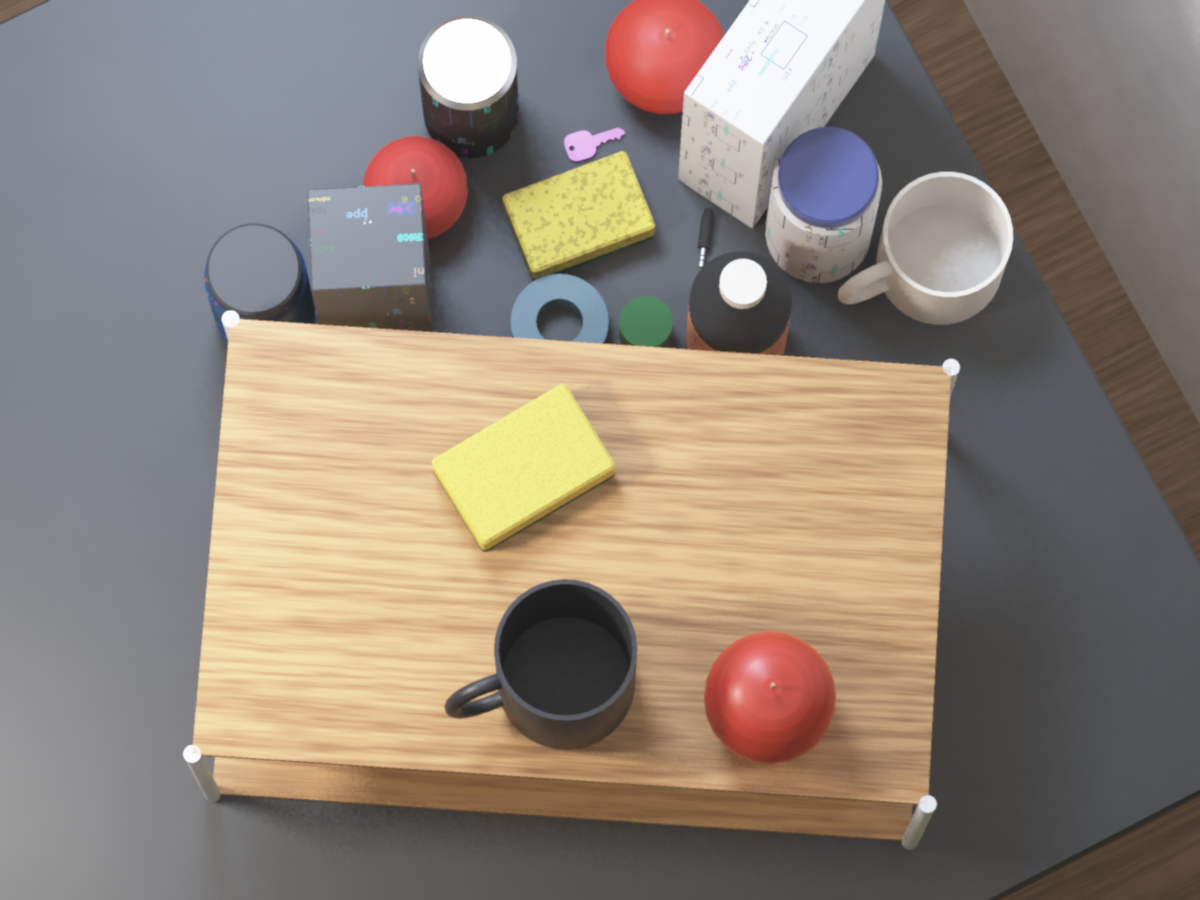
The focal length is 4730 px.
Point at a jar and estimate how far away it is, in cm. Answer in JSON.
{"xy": [258, 277], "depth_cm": 311.2}
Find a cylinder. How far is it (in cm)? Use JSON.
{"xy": [646, 323], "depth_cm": 320.0}
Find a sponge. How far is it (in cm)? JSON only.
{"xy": [579, 216], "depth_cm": 322.2}
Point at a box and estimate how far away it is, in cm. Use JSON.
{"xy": [770, 93], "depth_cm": 305.8}
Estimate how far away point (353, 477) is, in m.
3.037
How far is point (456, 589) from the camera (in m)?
3.021
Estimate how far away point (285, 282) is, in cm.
311.1
